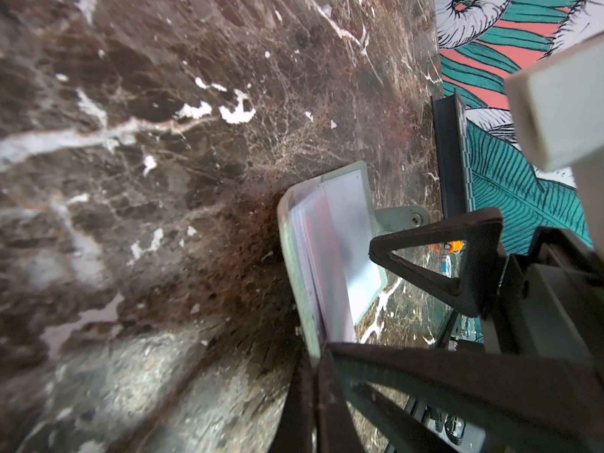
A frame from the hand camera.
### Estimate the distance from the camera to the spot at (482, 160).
~56.4 cm

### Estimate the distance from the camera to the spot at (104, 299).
~8.2 cm

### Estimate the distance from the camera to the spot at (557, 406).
~5.7 cm

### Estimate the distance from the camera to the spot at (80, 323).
~7.7 cm

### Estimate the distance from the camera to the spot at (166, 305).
~9.4 cm

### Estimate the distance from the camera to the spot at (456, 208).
~43.0 cm

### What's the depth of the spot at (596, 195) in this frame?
~8.1 cm

